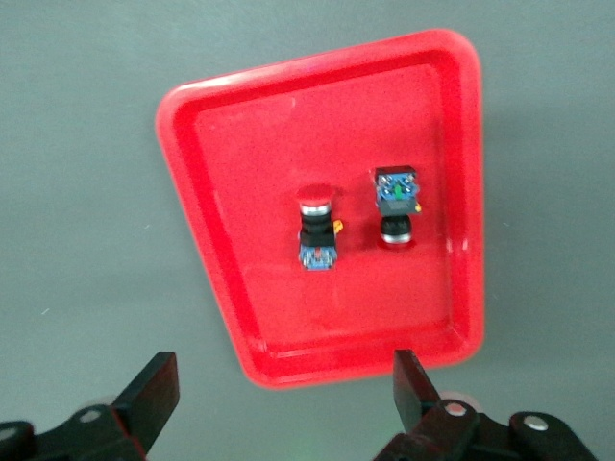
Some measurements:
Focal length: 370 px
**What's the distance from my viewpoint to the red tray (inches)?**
13.3

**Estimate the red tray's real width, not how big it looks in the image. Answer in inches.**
10.4

